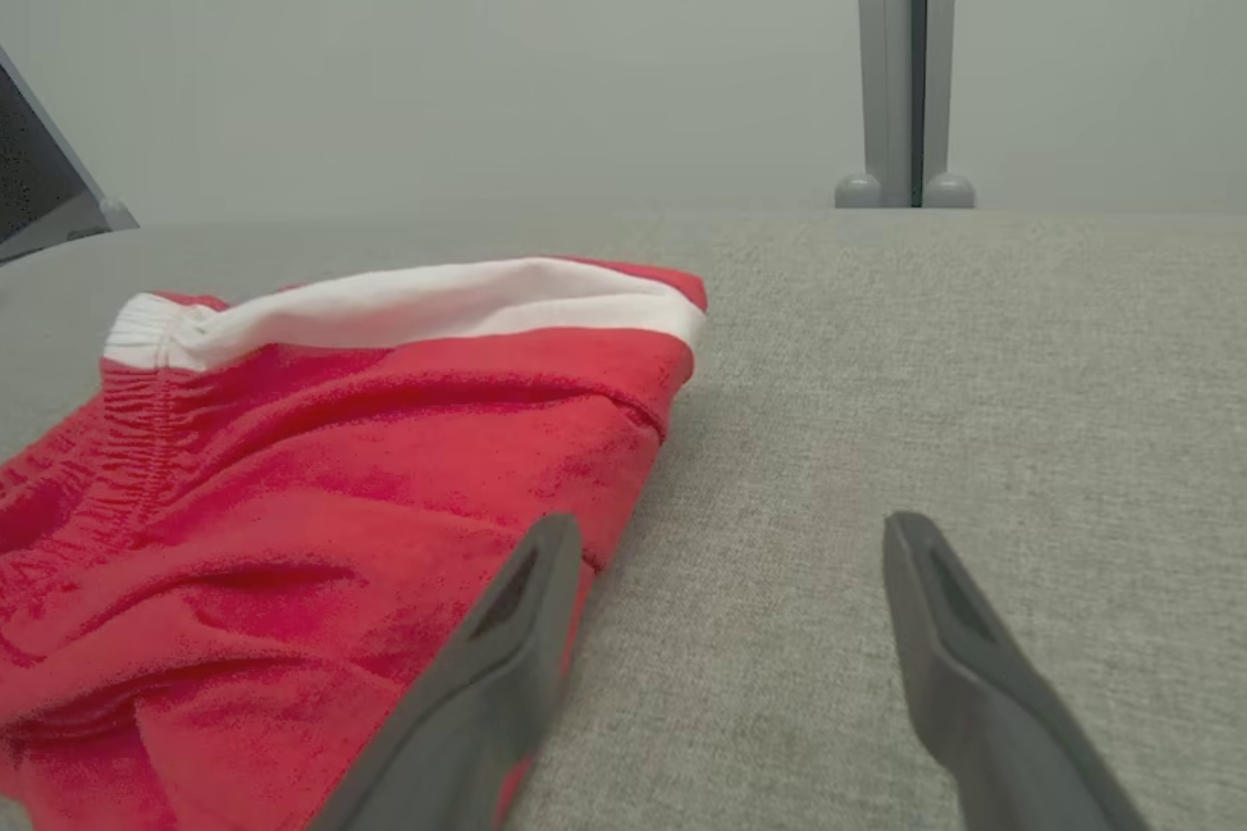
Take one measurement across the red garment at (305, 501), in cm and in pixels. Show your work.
True size ~ 14.7 cm
Edge pixels: (19, 798), (538, 260)
Size in the image = sqrt((538 - 19)**2 + (798 - 260)**2) = 748 px
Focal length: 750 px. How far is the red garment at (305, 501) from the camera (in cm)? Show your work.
Depth = focal length * true size / size in the image = 750 * 14.7 / 748 = 14.7 cm
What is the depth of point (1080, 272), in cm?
24.8
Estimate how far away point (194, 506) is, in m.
0.16
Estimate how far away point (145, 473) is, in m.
0.18
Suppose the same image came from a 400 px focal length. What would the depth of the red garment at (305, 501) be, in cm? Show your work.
Depth = focal length * true size / size in the image = 400 * 14.7 / 748 = 7.9 cm
